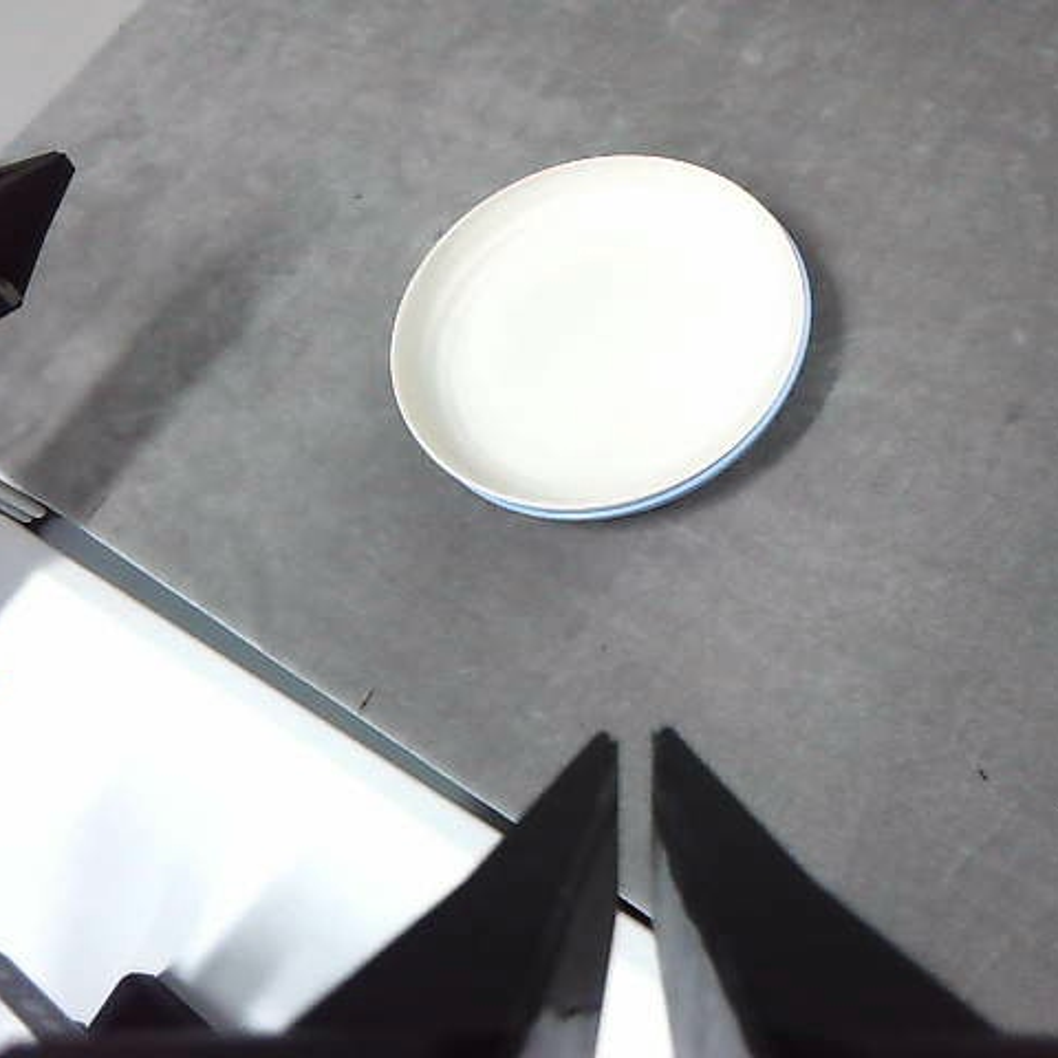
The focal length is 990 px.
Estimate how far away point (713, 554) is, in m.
0.439
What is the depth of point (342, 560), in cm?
49.2
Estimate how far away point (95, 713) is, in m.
0.489
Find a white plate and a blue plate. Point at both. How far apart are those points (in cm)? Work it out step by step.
White plate: at (602, 329), depth ≈ 49.7 cm
Blue plate: at (757, 430), depth ≈ 43.1 cm
Offset across the image ≈ 9.0 cm
Depth offset = 49.7 - 43.1 = 6.6 cm
Distance = √(offset across the image² + depth offset²) = √(9.0² + 6.6²) = 11.2 cm
